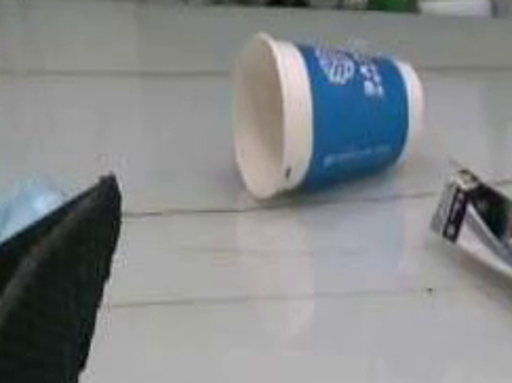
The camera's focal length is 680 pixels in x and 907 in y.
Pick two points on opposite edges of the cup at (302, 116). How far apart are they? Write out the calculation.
True size ~ 13.4 cm
Opposite edges: (234, 116), (422, 116)
Size in pixels = 422 - 234 = 188 px
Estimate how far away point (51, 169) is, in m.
0.512
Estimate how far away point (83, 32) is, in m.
0.866
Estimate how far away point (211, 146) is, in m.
0.549
